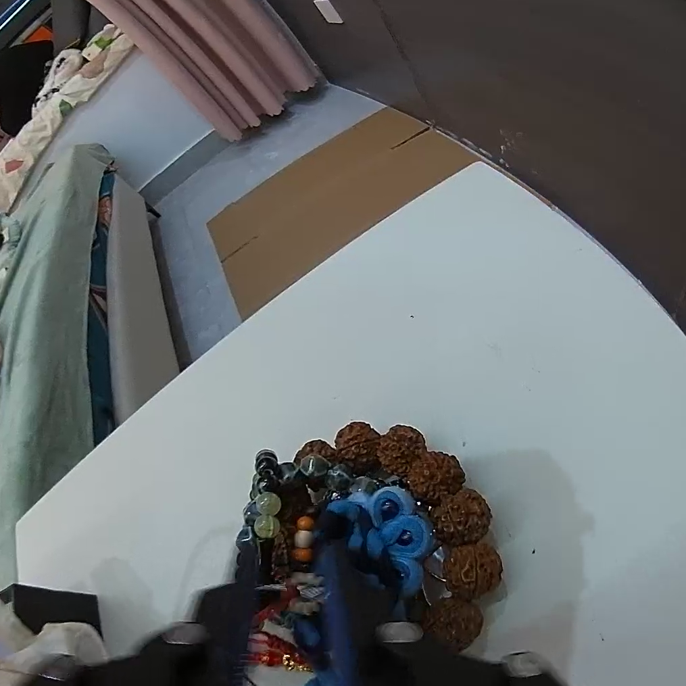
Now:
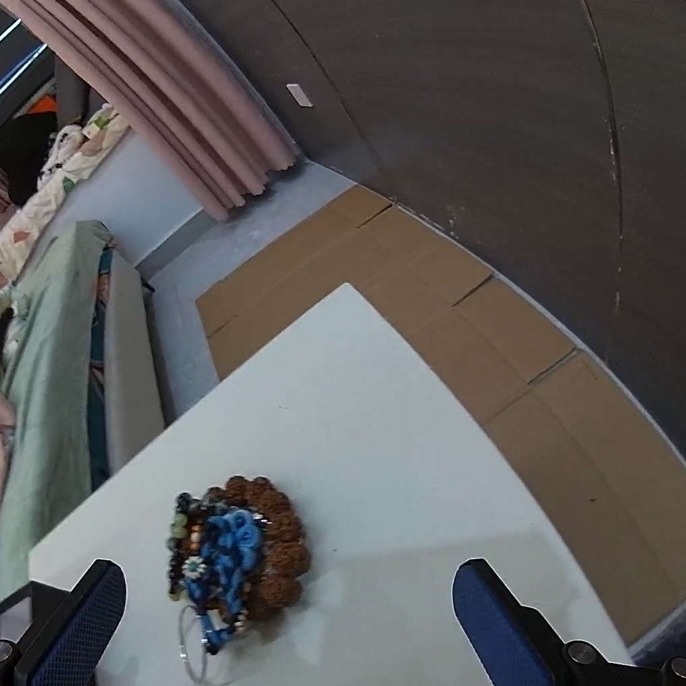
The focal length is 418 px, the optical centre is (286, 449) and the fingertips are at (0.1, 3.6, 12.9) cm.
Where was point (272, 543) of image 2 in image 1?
[452, 548]
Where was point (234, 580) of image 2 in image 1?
[393, 618]
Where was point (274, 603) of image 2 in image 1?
[457, 657]
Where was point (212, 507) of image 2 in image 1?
[322, 478]
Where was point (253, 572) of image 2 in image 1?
[421, 602]
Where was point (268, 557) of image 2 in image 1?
[446, 574]
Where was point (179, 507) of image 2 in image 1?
[263, 481]
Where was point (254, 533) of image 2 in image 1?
[421, 532]
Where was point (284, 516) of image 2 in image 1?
[468, 498]
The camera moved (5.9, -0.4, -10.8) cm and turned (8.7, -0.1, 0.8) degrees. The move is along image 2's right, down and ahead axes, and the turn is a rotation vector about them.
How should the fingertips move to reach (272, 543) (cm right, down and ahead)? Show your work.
Same point in image 1: (452, 548)
Lens distortion: large, but it mostly cancels out here
Without the rotation = (452, 548) rotated by (-8.7, 0.1, -0.8) degrees = (463, 616)
Disparity in x = 463 − 272 = 191 px
Pixels from centre = 463 − 286 = 177 px
Depth = (focal length × move right − pixels from centre × move ahead) ÷ disparity = (418 × 5.9 − 177 × (-10.8)) ÷ 191 = (2466.2 − (-1911.6)) ÷ 191 = 4377.8 ÷ 191 = 22.9 cm
Right of the camera ≈ -0.8 cm
Down from the camera ≈ 5.3 cm
Offset = (right, down, depth) − fingertips = (-0.8, 5.3, 22.9) − (0.1, 3.6, 12.9) = (-0.9, 1.7, 10.0) cm
Between the fingers? no
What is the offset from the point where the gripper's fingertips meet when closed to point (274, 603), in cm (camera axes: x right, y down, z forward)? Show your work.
Same point in image 1: (457, 657)
Lens distortion: too large to triangulate
Depth by eye ≈ 20.8 cm
Right of the camera ≈ -0.6 cm
Down from the camera ≈ 8.1 cm
Offset = (right, down, depth) − fingertips = (-0.6, 8.1, 20.8) − (0.1, 3.6, 12.9) = (-0.7, 4.5, 7.9) cm
Between the fingers? no
